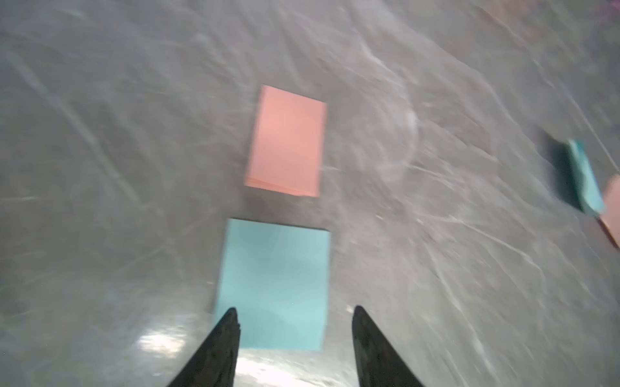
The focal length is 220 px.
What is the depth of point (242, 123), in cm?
16.7
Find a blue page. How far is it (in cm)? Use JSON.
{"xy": [274, 273], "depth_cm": 15.4}
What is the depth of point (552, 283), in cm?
21.8
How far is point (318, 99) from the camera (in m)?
0.185
